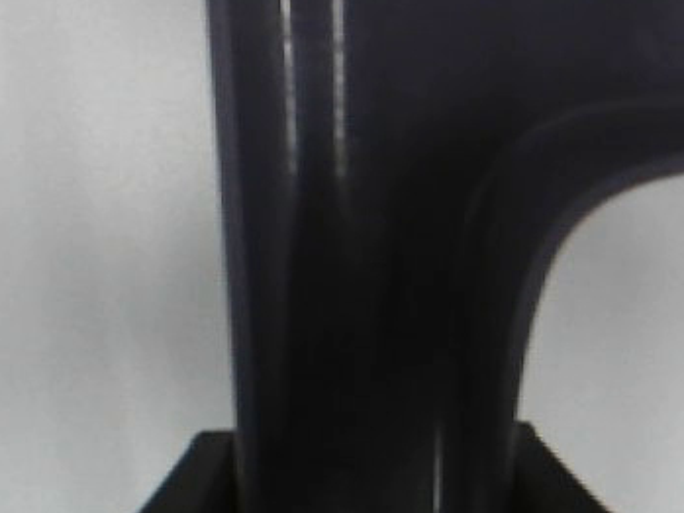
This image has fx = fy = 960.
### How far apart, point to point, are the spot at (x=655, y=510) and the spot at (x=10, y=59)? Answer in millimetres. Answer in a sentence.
In the real scene, the spot at (x=655, y=510) and the spot at (x=10, y=59) are separated by 138 mm, point to point.

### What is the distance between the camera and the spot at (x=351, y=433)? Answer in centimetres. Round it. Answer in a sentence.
The spot at (x=351, y=433) sits 12 cm from the camera.

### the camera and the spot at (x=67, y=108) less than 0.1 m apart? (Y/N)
N

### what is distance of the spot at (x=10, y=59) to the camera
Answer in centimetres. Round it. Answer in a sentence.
The camera is separated from the spot at (x=10, y=59) by 15 cm.

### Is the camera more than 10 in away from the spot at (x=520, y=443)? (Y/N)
N

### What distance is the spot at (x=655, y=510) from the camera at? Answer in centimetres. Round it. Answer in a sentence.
Relative to the camera, the spot at (x=655, y=510) sits at a depth of 18 cm.

